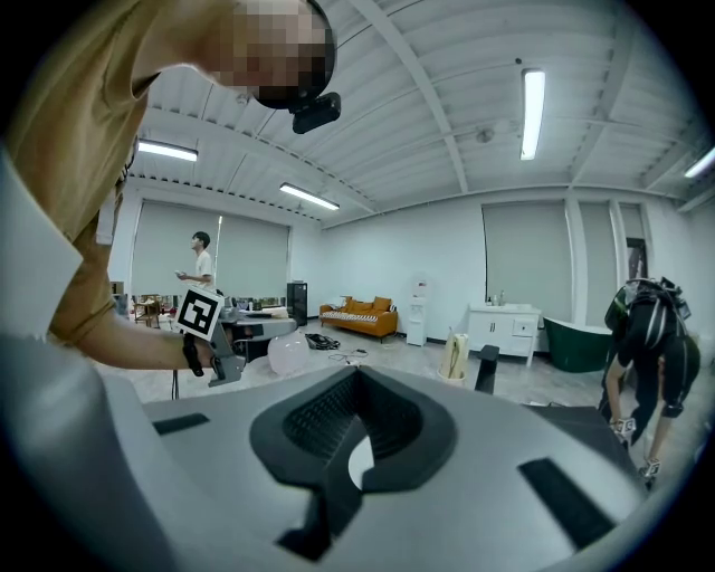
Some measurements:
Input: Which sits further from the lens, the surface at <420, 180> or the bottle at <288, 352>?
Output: The surface at <420, 180>, it's more distant.
